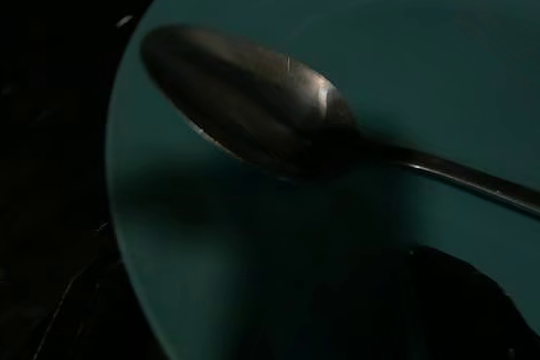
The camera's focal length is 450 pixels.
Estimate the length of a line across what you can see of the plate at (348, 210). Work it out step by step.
True size ≈ 9.7 cm
Edge pixels: (113, 210), (512, 210)
Size in the image = 512 - 113 = 399 px
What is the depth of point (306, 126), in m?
0.123
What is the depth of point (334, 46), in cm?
14.0
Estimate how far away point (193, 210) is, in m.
0.104
